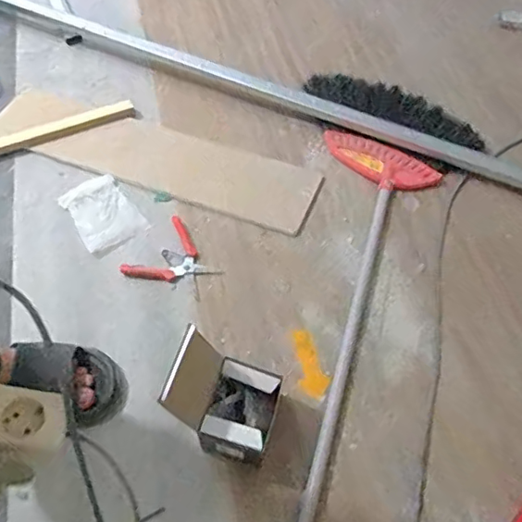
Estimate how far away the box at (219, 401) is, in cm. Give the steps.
Edge pixels: (168, 374), (275, 418)
Real size ≈ 15.8 cm
Apparent size = sqrt((275 - 168)^2 + (418 - 374)^2) = 116 px
Focal length ≈ 560 px
Depth = focal length * real size / apparent size = 560 * 15.8 / 116 = 76.3 cm
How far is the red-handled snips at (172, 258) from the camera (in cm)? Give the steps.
Edge pixels: (121, 274), (184, 224)
Real size ≈ 13.9 cm
Apparent size = sqrt((184 - 121)^2 + (274 - 224)^2) = 80 px
Depth = focal length * real size / apparent size = 560 * 13.9 / 80 = 97.3 cm
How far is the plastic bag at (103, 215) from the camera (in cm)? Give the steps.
Edge pixels: (83, 181), (122, 244)
Real size ≈ 13.7 cm
Apparent size = sqrt((122 - 83)^2 + (244 - 181)^2) = 74 px
Depth = focal length * real size / apparent size = 560 * 13.7 / 74 = 103.7 cm
